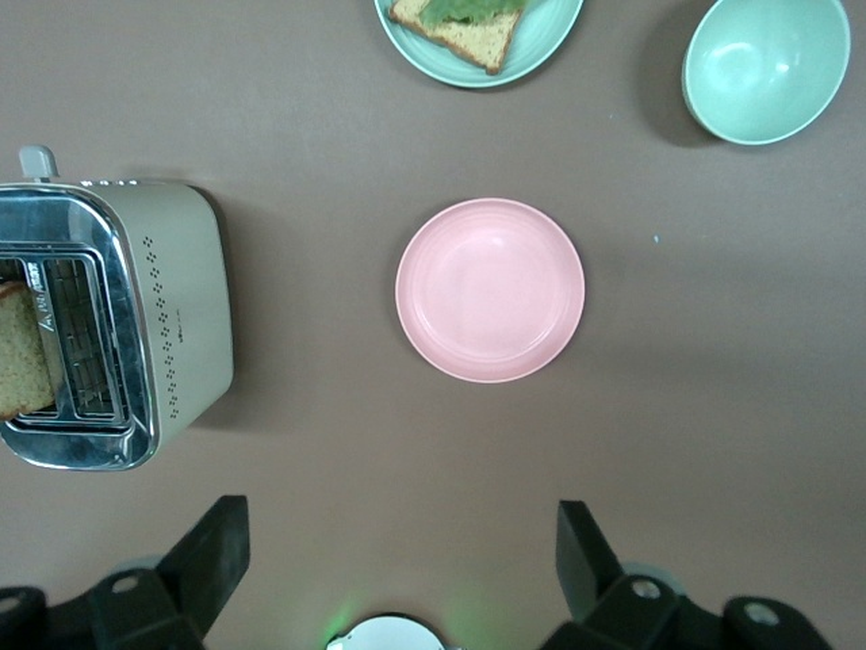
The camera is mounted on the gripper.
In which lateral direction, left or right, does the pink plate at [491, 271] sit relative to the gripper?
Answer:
Right
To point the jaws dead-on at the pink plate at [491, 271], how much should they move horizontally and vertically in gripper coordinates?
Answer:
Right by 6.9 cm / up by 9.0 cm
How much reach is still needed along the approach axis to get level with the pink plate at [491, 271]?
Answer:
About 41.6 cm
